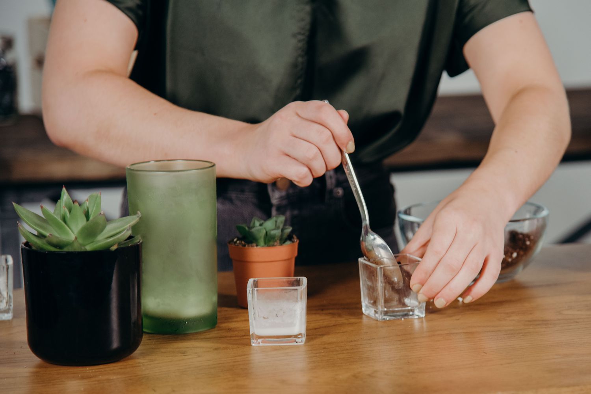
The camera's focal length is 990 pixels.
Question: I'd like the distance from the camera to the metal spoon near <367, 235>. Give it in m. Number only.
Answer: 1.001

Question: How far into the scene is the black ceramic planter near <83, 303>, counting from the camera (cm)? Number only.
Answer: 82.4

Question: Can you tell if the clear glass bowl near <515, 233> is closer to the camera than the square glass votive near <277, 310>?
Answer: No.

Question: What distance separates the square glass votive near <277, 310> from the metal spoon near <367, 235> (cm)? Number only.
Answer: 15.8

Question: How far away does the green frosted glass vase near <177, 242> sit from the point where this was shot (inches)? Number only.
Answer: 35.3

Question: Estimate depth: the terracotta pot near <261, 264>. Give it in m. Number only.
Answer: 0.967

